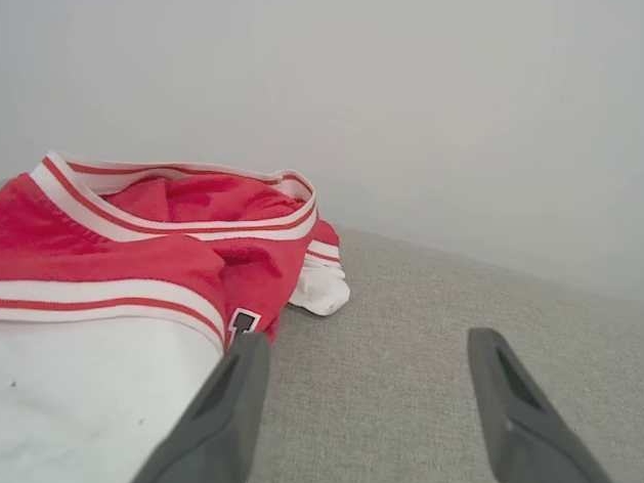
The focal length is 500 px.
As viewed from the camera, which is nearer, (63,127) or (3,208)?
(3,208)

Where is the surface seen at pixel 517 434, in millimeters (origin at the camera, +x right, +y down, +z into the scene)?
(28, 28, 69)

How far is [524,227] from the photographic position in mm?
623

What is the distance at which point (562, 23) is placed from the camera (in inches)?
20.24

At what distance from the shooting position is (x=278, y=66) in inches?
21.80

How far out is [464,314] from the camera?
1.092 feet

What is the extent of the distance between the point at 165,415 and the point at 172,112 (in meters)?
0.459

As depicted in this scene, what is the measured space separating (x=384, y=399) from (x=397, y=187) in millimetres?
383

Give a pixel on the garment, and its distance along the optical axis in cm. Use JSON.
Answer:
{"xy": [61, 316], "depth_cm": 20.1}

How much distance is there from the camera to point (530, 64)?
535 mm

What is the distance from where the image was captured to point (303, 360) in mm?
278

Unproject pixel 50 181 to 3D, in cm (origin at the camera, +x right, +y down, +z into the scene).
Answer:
(-12.1, -2.7, 24.0)

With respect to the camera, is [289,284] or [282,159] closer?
[289,284]

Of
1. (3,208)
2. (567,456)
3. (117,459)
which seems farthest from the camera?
(3,208)

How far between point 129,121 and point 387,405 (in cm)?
47.0

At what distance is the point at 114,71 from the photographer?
0.567 meters

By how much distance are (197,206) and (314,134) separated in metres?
0.308

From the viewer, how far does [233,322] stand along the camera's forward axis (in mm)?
247
